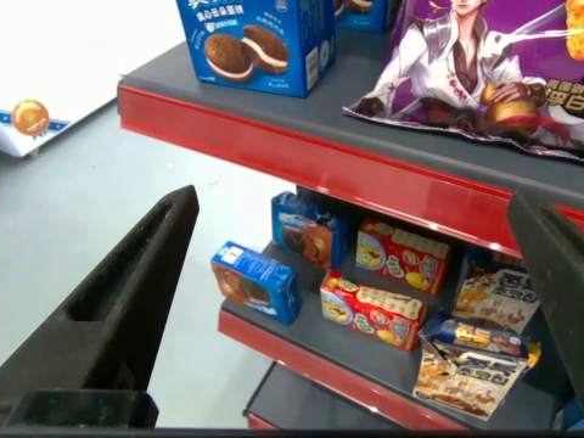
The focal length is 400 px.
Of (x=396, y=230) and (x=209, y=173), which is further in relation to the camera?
(x=209, y=173)

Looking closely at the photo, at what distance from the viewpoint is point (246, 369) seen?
1117mm

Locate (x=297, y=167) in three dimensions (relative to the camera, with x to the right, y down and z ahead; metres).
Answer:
(0.006, -0.040, 0.309)

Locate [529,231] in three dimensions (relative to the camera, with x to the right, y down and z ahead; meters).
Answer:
(0.069, 0.004, 0.109)

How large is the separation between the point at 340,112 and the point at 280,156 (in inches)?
2.28

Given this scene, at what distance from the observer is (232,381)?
3.604 ft

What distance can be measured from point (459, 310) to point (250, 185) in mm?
1166

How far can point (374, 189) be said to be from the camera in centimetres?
28.1

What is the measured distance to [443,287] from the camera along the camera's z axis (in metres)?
0.604

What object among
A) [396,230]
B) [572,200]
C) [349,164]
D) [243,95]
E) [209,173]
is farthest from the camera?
[209,173]

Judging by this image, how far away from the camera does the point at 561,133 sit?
9.12 inches

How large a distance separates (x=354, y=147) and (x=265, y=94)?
0.335ft

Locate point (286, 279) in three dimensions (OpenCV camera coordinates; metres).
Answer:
(-0.005, 0.087, 0.575)

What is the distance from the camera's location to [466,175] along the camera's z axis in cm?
25.2

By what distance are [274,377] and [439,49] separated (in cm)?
78.3

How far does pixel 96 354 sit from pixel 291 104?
0.279 metres

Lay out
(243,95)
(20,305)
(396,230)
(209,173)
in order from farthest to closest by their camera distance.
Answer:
(209,173), (20,305), (396,230), (243,95)

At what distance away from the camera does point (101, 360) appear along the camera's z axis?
0.076 metres

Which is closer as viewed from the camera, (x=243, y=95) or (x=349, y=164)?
(x=349, y=164)

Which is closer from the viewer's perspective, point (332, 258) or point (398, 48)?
point (398, 48)

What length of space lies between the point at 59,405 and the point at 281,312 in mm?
545

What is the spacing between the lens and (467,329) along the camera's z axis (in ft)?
1.411

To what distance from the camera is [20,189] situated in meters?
1.736
